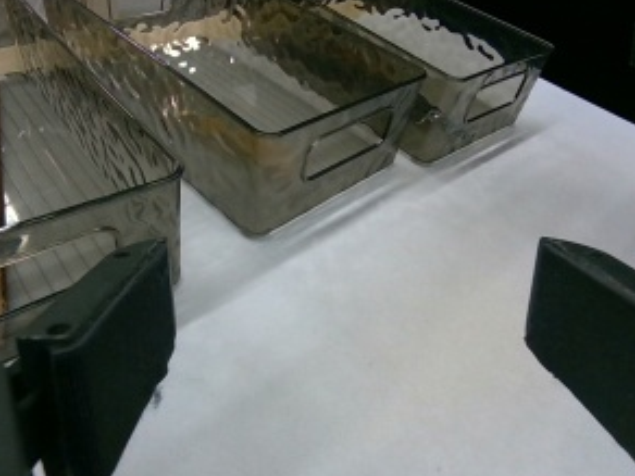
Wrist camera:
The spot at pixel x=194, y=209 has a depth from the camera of 300 millimetres.
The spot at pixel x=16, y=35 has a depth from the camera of 350 millimetres.
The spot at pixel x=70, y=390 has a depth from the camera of 63 millimetres.
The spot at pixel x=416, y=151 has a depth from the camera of 375 millimetres.
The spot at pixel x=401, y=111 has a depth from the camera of 322 millimetres.
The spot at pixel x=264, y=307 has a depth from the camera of 255 millimetres.
